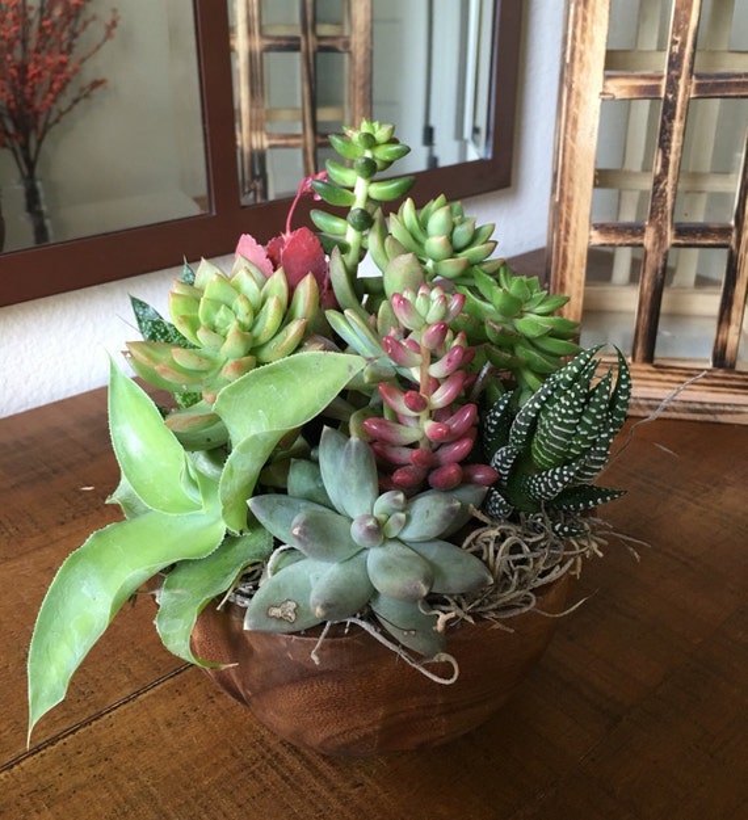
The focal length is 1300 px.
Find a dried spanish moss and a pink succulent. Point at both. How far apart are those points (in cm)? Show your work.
Dried spanish moss: at (524, 562), depth ≈ 59.8 cm
Pink succulent: at (293, 252), depth ≈ 62.6 cm
Difference in the image plane ≈ 18.1 cm
Depth difference = 62.6 - 59.8 = 2.8 cm
Straight-line distance = √(difference in the image plane² + depth difference²) = √(18.1² + 2.8²) = 18.3 cm
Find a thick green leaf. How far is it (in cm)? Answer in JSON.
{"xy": [105, 592], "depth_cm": 57.0}
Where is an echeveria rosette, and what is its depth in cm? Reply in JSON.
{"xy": [361, 549], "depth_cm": 55.9}
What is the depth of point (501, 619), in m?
0.575
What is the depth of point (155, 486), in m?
0.593
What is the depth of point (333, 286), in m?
0.637
